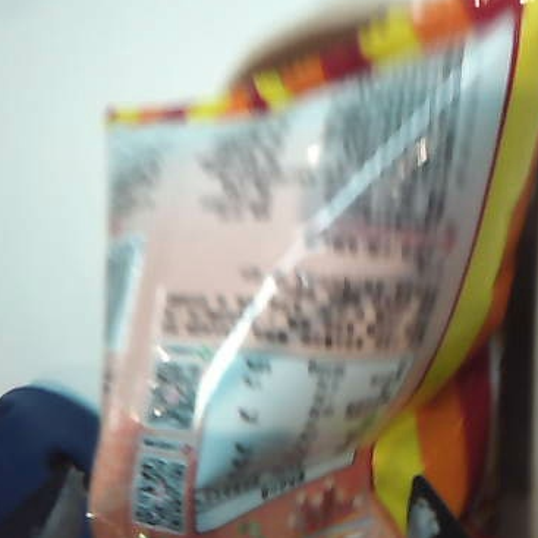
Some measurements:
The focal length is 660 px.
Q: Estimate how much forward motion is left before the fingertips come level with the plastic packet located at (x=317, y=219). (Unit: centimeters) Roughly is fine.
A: The plastic packet located at (x=317, y=219) is 5 centimeters ahead.
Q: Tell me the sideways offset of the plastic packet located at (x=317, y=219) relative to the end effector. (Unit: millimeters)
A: Maybe 10 millimeters to the right.
